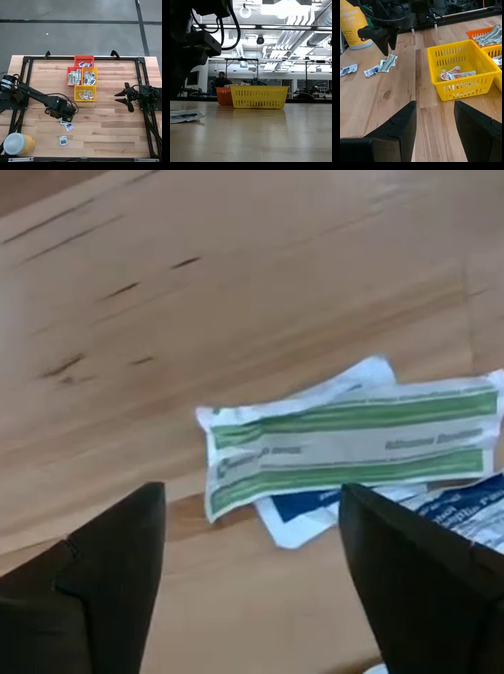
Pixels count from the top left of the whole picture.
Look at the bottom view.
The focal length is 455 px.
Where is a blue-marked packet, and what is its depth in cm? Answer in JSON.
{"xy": [458, 510], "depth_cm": 14.6}
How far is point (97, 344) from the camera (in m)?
0.117
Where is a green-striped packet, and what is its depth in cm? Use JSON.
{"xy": [353, 439], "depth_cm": 13.3}
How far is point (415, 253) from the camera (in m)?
0.110
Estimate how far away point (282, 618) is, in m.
0.174
